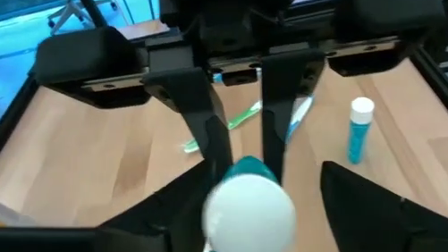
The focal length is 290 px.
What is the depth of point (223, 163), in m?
0.135
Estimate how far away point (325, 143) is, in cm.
39.0
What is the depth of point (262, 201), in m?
0.072
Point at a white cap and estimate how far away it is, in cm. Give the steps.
Position in the image: (249, 214)
Opposite edges: (203, 220), (295, 220)
Size in pixels = 295 - 203 = 92 px
True size ≈ 2.3 cm
Distance = focal length · true size / size in pixels = 290 · 2.3 / 92 = 7.2 cm
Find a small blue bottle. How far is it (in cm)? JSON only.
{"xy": [361, 105], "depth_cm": 30.6}
